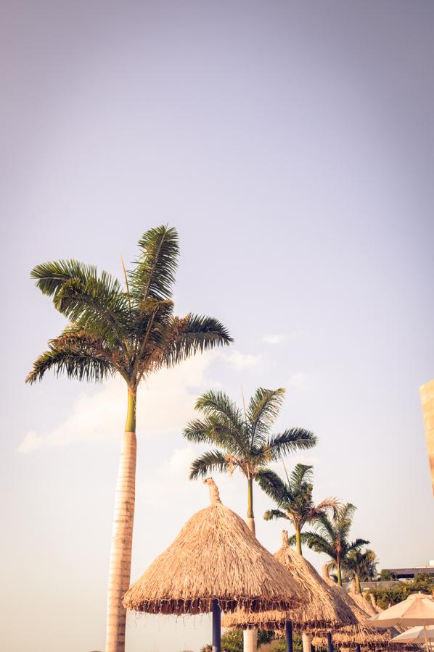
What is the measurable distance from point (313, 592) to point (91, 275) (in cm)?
1030

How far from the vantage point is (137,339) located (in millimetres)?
13852

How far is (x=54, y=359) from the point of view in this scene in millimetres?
14055

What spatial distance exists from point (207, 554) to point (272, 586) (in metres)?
1.28

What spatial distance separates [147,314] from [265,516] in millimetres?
19228

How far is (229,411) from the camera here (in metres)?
22.5

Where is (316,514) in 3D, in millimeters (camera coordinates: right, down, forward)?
(4889, 9262, 28609)

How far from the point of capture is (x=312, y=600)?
15703 mm

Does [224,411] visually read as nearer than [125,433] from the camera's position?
No

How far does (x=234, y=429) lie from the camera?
22297mm

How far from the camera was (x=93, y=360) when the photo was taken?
14281 mm

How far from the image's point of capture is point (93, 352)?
1417 centimetres

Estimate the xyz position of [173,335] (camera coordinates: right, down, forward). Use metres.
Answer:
(-1.09, 0.24, 14.55)

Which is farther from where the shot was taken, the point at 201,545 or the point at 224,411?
the point at 224,411

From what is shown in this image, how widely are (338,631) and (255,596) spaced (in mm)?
12050

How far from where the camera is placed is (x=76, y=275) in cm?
1363

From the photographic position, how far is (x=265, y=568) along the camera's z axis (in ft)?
35.4

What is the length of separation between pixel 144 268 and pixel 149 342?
194cm

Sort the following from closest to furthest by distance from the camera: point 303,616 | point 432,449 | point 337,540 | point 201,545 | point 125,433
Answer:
point 432,449, point 201,545, point 125,433, point 303,616, point 337,540

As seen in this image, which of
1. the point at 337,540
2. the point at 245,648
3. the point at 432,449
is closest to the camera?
the point at 432,449

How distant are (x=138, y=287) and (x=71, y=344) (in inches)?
83.4

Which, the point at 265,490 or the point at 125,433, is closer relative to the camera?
the point at 125,433

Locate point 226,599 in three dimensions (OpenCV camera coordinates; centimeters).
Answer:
(17, 503, 1071)
